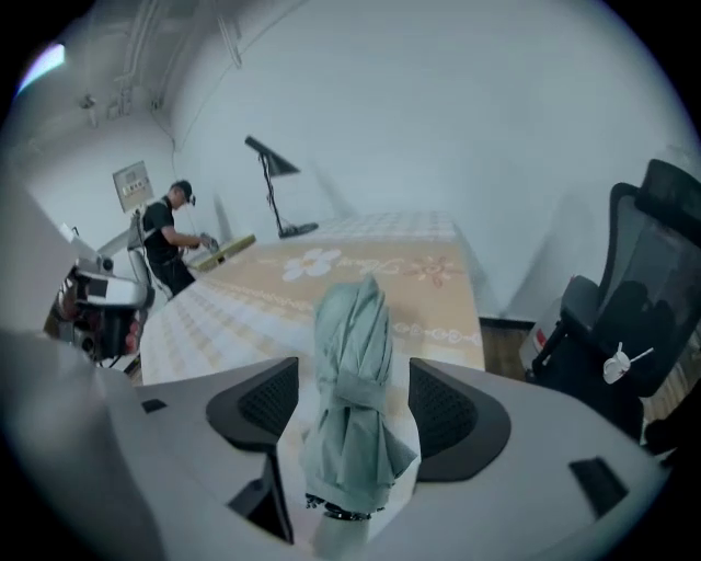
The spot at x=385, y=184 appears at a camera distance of 67.4 centimeters.
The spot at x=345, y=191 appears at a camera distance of 78.8 centimeters.
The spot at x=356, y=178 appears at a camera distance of 71.9 centimeters.
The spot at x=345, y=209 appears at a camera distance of 85.1 centimeters.
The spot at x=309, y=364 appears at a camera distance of 20.1 centimeters.
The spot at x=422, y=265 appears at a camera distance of 33.2 centimeters.
